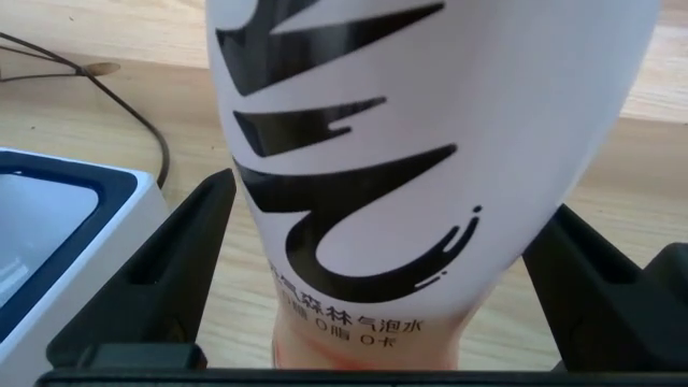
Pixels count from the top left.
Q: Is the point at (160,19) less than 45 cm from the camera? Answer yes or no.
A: yes
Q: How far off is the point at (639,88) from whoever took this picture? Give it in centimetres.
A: I'd estimate 28.8 cm.
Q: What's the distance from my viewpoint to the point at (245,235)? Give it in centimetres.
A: Roughly 21.4 cm.
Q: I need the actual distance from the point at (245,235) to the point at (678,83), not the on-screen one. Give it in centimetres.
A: It comes to 35.4 cm.
